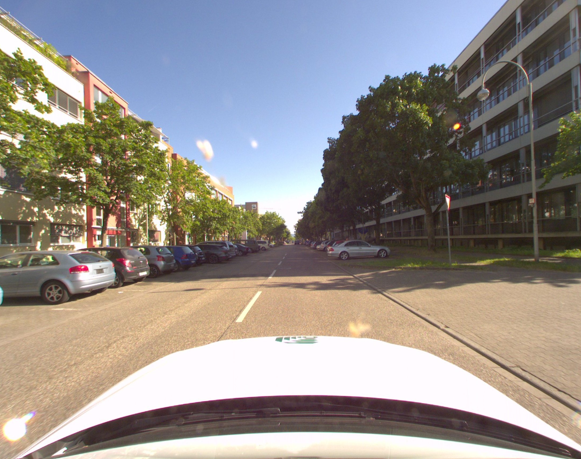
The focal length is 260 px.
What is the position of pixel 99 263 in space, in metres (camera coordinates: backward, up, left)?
(-7.76, -1.02, 5.68)

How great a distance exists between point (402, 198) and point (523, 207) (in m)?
8.62

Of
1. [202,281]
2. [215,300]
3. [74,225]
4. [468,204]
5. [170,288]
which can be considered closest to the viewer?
[215,300]

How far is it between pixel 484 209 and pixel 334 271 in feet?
77.0

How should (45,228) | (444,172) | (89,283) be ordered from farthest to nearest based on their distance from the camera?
1. (45,228)
2. (444,172)
3. (89,283)

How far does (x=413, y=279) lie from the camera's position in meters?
8.89

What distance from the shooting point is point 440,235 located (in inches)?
1226

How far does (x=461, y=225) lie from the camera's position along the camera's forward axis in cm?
2715

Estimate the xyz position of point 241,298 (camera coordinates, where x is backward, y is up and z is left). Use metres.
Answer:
(-6.79, -1.80, 1.29)

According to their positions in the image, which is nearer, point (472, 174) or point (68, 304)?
point (68, 304)

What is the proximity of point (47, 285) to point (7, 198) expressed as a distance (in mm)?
14492

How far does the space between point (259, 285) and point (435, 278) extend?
5.94 meters

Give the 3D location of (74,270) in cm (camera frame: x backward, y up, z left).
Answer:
(-706, -110, 585)

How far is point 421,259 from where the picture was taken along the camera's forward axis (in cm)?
1462

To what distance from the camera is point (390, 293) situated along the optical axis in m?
7.23

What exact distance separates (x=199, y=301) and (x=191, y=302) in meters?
0.21

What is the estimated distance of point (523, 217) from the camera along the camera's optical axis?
64.5 ft

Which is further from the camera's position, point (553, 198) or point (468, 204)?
point (468, 204)

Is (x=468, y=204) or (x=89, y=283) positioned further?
(x=468, y=204)

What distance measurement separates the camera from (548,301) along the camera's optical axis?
525 centimetres

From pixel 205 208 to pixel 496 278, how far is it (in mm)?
28975

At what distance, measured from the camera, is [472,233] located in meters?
27.2

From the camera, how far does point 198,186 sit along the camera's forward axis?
1143 inches
